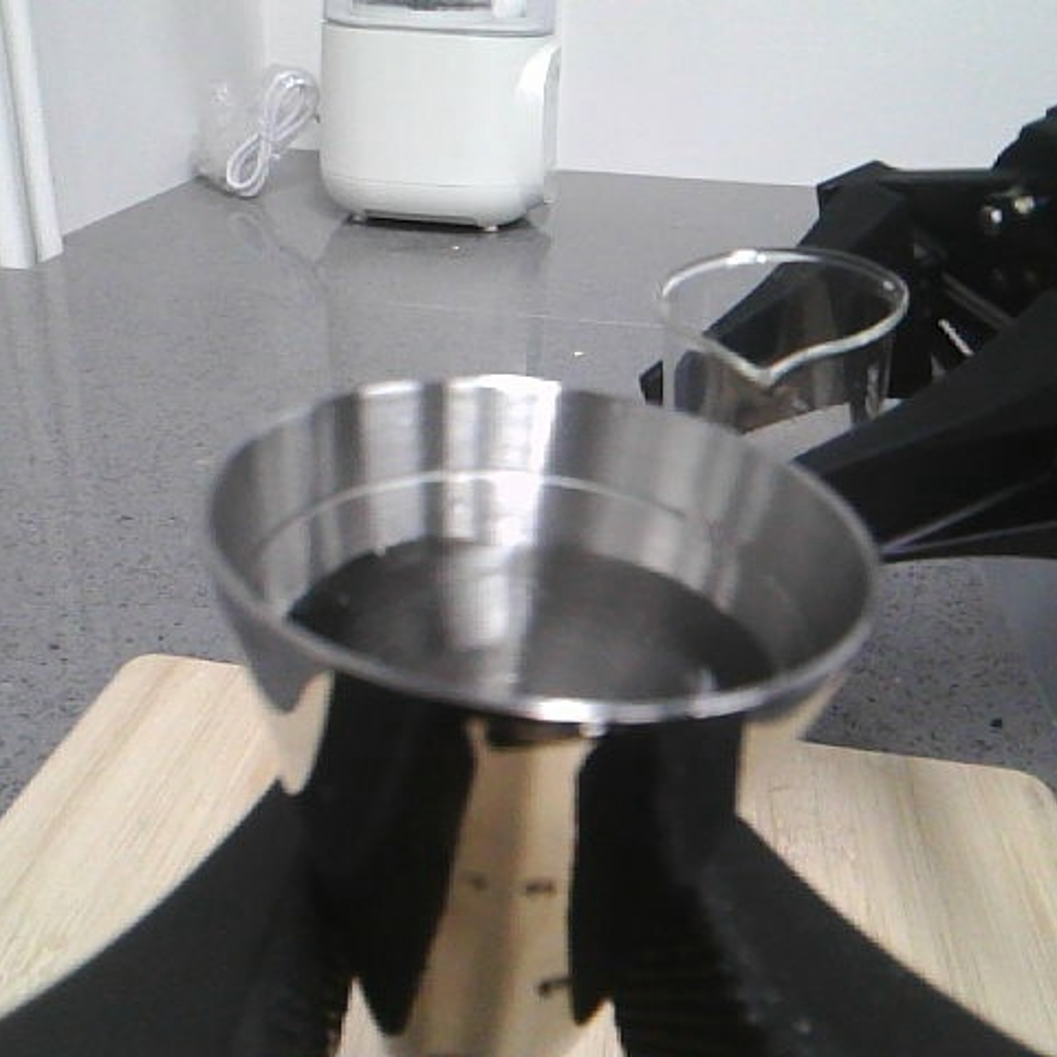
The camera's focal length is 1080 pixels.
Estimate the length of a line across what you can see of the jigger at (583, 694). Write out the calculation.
Real size ≈ 5.7 cm
Edge pixels: (486, 378), (662, 950)
Size in the image = sqrt((662 - 486)^2 + (950 - 378)^2) = 598 px
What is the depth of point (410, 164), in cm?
89.3
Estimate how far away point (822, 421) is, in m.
0.209
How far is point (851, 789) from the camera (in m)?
0.305
